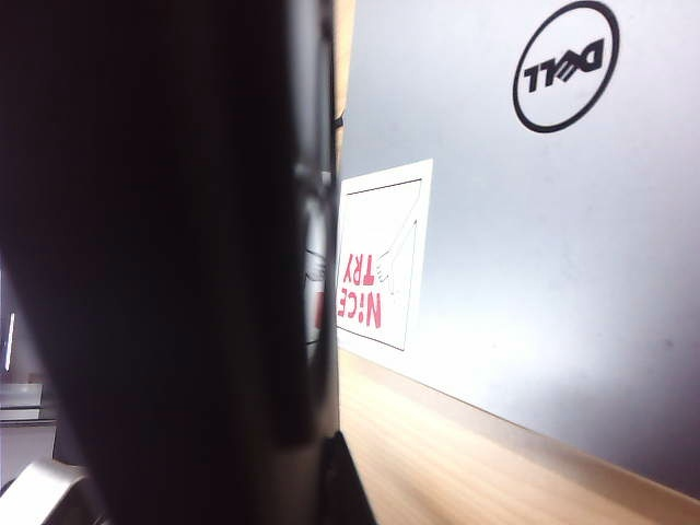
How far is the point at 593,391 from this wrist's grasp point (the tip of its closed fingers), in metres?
0.08

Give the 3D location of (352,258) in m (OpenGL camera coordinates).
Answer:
(-0.002, 0.001, -0.271)

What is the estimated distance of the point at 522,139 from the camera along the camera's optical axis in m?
0.17

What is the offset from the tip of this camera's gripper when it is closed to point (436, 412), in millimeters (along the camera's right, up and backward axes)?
(46, -32, -132)

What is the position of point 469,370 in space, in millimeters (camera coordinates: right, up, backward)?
(41, -40, -181)

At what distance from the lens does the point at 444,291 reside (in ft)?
0.65

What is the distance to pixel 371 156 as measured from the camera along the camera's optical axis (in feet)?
0.87

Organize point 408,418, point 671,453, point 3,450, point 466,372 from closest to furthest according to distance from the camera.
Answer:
point 671,453
point 466,372
point 408,418
point 3,450

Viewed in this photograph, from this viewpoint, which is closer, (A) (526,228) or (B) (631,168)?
(B) (631,168)

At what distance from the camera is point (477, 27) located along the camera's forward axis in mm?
194

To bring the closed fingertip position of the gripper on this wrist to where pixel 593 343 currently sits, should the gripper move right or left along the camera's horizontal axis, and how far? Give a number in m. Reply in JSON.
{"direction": "right", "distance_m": 0.074}

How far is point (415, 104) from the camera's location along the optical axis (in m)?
0.23

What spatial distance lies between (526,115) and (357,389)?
190mm

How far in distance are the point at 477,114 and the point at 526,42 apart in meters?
0.03

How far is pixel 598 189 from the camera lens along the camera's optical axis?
0.14m

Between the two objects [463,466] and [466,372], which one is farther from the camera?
[463,466]

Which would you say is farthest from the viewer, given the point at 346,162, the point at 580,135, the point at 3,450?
the point at 3,450

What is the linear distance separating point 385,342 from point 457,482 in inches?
2.61

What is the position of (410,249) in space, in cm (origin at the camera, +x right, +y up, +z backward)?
(2.4, 0.5, -22.1)

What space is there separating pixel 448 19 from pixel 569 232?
11.7 cm

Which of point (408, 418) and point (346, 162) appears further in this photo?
point (346, 162)

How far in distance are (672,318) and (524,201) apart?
0.195 ft

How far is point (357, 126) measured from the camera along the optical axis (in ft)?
0.93

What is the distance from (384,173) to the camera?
0.817ft

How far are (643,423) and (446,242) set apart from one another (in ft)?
0.32

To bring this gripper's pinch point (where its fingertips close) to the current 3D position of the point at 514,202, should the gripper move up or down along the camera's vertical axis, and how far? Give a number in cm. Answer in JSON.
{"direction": "up", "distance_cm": 5.7}

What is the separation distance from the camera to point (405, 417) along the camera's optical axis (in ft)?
0.82
